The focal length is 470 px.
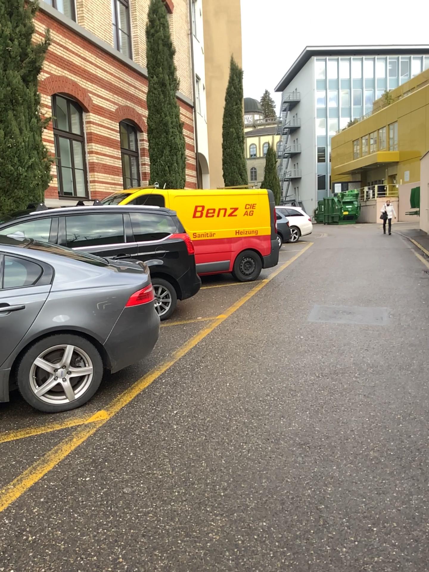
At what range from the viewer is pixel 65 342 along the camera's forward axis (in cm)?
368

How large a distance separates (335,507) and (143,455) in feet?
4.00

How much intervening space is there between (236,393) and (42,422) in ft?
5.06

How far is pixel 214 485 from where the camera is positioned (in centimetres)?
267

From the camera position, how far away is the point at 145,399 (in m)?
3.89

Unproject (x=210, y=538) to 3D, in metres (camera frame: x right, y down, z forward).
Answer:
(-0.02, 1.23, 2.26)

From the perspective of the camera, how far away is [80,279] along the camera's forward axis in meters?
4.03

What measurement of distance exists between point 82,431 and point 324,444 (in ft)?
5.50

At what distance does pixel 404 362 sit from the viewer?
4.45 m

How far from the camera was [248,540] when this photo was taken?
2234mm

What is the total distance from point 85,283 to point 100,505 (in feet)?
6.12

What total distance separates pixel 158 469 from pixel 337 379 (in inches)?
77.0

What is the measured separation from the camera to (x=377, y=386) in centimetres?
398

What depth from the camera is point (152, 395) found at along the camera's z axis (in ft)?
13.1

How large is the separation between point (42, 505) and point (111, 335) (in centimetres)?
152

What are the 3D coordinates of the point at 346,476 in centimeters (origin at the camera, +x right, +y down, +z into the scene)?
(76, 113, 272)

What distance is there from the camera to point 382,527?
229cm

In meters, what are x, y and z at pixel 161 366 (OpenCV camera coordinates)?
(-0.52, 0.85, 4.67)
